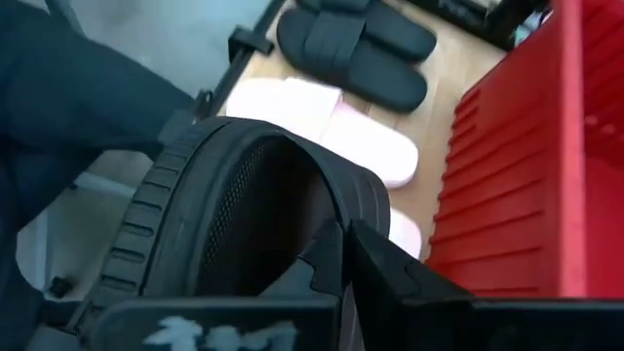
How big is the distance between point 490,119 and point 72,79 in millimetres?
523

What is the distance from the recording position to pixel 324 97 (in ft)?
1.23

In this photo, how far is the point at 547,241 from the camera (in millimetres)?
217

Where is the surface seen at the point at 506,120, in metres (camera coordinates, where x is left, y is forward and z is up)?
(-0.204, 0.331, 0.059)

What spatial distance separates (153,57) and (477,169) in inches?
52.58

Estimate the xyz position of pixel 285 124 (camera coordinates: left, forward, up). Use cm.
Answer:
(3.1, 35.8, 5.9)

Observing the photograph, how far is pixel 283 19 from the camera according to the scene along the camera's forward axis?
446 millimetres

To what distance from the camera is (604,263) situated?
45.1 cm

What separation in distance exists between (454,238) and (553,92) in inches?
6.57

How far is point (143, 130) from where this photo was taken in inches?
16.16

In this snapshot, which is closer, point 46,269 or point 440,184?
point 440,184

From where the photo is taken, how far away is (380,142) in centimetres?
40.5

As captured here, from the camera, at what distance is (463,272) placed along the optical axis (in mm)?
306

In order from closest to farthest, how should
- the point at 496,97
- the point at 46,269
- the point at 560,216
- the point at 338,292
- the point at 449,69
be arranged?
the point at 338,292 → the point at 560,216 → the point at 496,97 → the point at 449,69 → the point at 46,269

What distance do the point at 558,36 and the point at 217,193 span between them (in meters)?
0.34

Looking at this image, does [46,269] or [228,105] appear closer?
[228,105]

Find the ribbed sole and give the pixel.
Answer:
(141,219)

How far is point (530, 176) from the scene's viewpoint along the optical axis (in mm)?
264
